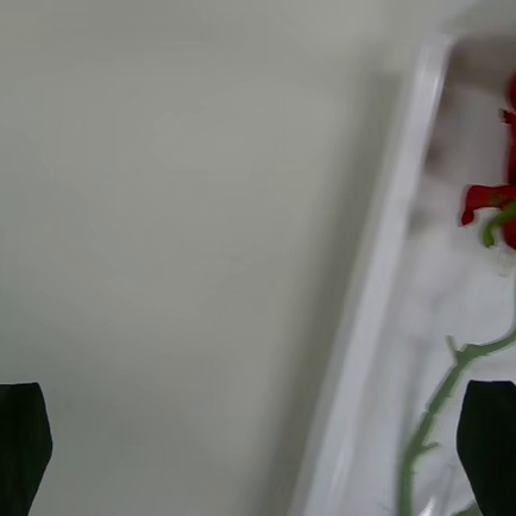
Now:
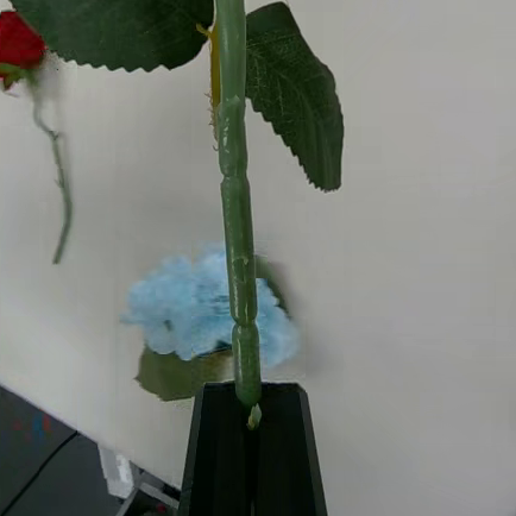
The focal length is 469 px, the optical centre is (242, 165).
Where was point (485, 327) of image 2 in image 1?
[191, 390]
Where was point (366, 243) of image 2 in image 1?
[73, 272]
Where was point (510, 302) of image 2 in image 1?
[222, 360]
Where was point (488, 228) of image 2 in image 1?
[210, 268]
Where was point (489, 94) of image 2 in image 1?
[234, 110]
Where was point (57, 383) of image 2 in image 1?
out of view
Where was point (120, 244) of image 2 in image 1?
out of view
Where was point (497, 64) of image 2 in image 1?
[247, 78]
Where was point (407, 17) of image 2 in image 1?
[163, 5]
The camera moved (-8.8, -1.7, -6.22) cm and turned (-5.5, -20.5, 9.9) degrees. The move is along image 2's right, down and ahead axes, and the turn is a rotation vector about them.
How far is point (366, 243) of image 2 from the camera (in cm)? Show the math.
Same point in image 1: (73, 272)
Lens distortion: small
Without the rotation = (73, 272) rotated by (5.5, 20.5, -9.9) degrees = (264, 232)
Disparity in x = 264 − 366 = -102 px
Pixels from centre = 264 − 242 = 22 px
Depth = (focal length × move right − pixels from centre × move ahead) ÷ disparity = (469 × (-8.8) − 22 × (-6.22)) ÷ (-102) = (-4127.2 − (-136.84)) ÷ (-102) = -3990.36 ÷ (-102) = 39.1 cm
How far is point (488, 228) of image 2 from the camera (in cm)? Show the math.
Same point in image 1: (210, 268)
Lens distortion: small
Without the rotation = (210, 268) rotated by (5.5, 20.5, -9.9) degrees = (395, 214)
Disparity in x = 395 − 488 = -93 px
Pixels from centre = 395 − 242 = 153 px
Depth = (focal length × move right − pixels from centre × move ahead) ÷ disparity = (469 × (-8.8) − 153 × (-6.22)) ÷ (-93) = (-4127.2 − (-951.66)) ÷ (-93) = -3175.54 ÷ (-93) = 34.1 cm
